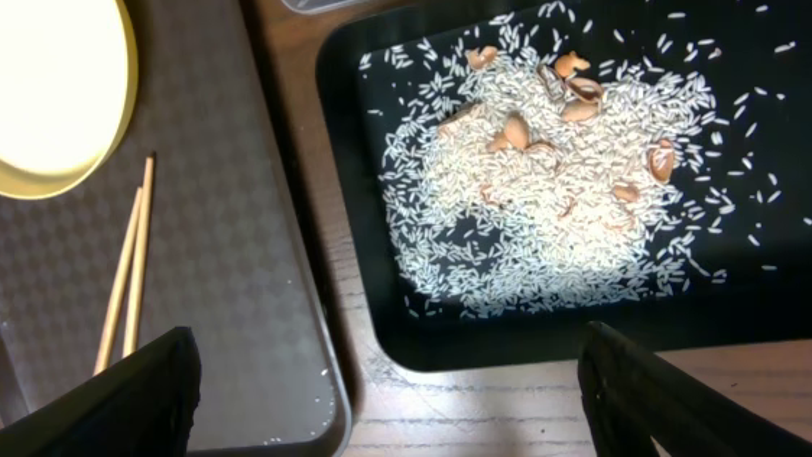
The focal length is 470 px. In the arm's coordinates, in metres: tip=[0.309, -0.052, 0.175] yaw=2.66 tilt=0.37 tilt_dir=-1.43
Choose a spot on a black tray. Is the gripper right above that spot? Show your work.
Black tray: at (783, 304)
Going straight down, the gripper lands at: (452, 215)
Error right in the image ≈ 0.164 m
Error up in the image ≈ -0.036 m
Image right, in the arm's axes = (cos(yaw), sin(yaw)) = (cos(2.66), sin(2.66)) = (-0.886, 0.463)
Image up, in the arm's axes = (-sin(yaw), cos(yaw)) = (-0.463, -0.886)
Move = error right * image right + error up * image up = 0.164 * (-0.886, 0.463) + (-0.036) * (-0.463, -0.886) = (-0.129, 0.108) m
Goal = tip + move = (0.309, -0.052) + (-0.129, 0.108) = (0.180, 0.056) m
Length of the move = sqrt((-0.129)^2 + 0.108^2) = 0.168 m
Lined up (within 0.02 m)? 0.168 >= 0.02, so no
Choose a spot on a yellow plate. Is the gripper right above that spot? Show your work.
Yellow plate: at (29, 47)
Going straight down, the gripper lands at: (452, 215)
Error right in the image ≈ -0.292 m
Error up in the image ≈ 0.106 m
Image right, in the arm's axes = (cos(yaw), sin(yaw)) = (cos(2.66), sin(2.66)) = (-0.886, 0.463)
Image up, in the arm's axes = (-sin(yaw), cos(yaw)) = (-0.463, -0.886)
Move = error right * image right + error up * image up = -0.292 * (-0.886, 0.463) + 0.106 * (-0.463, -0.886) = (0.210, -0.229) m
Goal = tip + move = (0.309, -0.052) + (0.210, -0.229) = (0.519, -0.281) m
Length of the move = sqrt(0.210^2 + (-0.229)^2) = 0.311 m
Lined up (within 0.02 m)? 0.311 >= 0.02, so no
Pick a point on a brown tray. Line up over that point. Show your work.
Brown tray: at (29, 252)
Going straight down, the gripper lands at: (452, 215)
Error right in the image ≈ -0.317 m
Error up in the image ≈ -0.043 m
Image right, in the arm's axes = (cos(yaw), sin(yaw)) = (cos(2.66), sin(2.66)) = (-0.886, 0.463)
Image up, in the arm's axes = (-sin(yaw), cos(yaw)) = (-0.463, -0.886)
Move = error right * image right + error up * image up = -0.317 * (-0.886, 0.463) + (-0.043) * (-0.463, -0.886) = (0.301, -0.109) m
Goal = tip + move = (0.309, -0.052) + (0.301, -0.109) = (0.610, -0.161) m
Length of the move = sqrt(0.301^2 + (-0.109)^2) = 0.320 m
Lined up before the move (within 0.02 m)? 0.320 >= 0.02, so no
